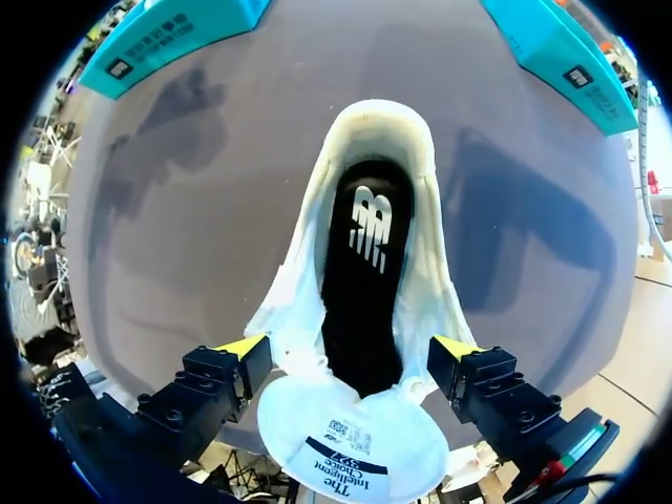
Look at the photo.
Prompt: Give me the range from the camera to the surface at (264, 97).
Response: 174 mm

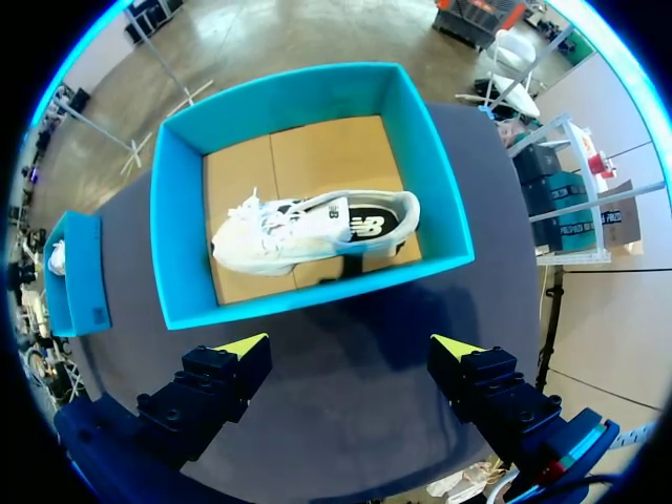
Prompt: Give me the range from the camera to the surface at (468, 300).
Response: 369 mm

